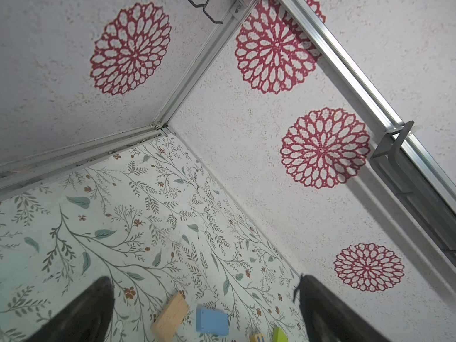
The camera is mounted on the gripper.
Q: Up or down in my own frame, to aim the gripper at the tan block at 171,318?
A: Down
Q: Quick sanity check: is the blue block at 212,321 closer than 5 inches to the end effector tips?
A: No
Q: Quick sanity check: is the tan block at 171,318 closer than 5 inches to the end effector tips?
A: No
